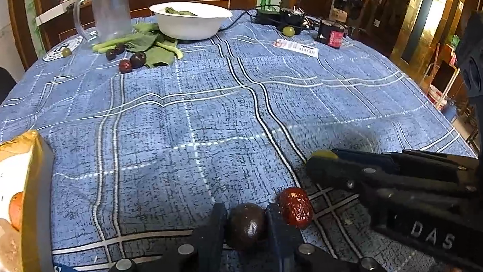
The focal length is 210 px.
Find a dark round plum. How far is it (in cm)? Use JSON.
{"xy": [247, 224], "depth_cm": 11.1}
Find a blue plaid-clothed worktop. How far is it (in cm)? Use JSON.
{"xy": [196, 116], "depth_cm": 18.9}
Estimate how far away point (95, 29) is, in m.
0.29
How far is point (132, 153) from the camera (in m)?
0.15
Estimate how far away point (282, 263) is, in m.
0.07
